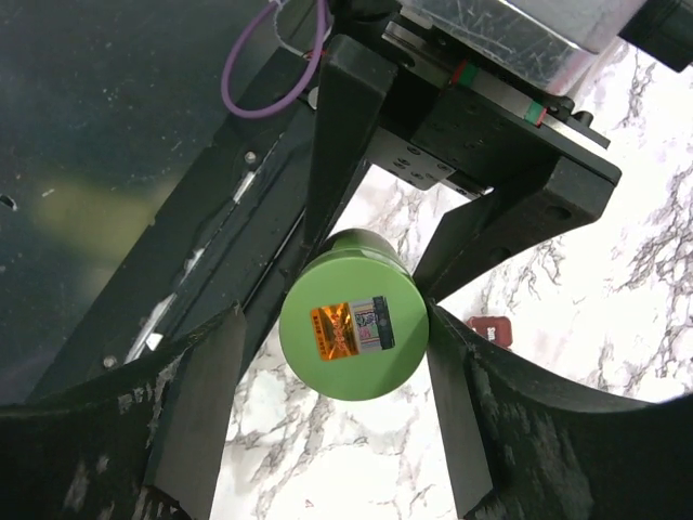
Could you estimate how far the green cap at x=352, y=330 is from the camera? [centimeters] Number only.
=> 13.6
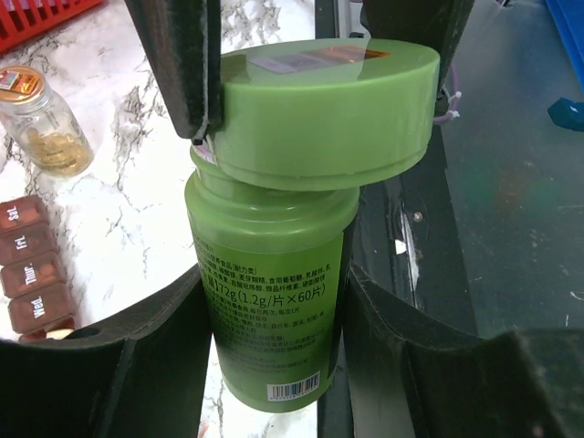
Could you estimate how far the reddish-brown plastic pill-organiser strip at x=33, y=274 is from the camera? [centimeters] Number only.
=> 27.7
